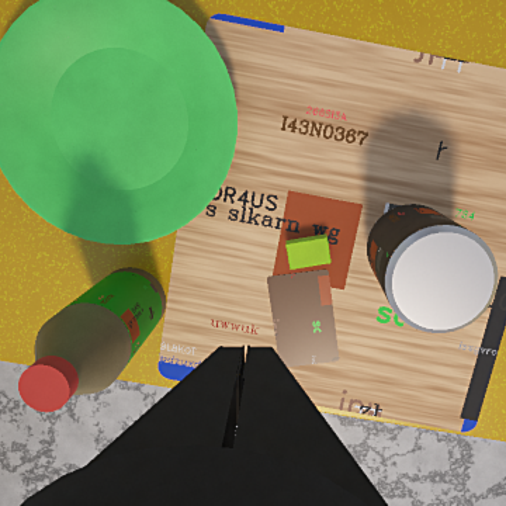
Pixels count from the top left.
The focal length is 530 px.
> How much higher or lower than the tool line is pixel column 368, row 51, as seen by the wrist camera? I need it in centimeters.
up: 12.8 centimetres
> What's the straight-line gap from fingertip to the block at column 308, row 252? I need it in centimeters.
28.9 centimetres
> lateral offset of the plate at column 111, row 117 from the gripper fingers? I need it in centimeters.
left: 12.8 centimetres
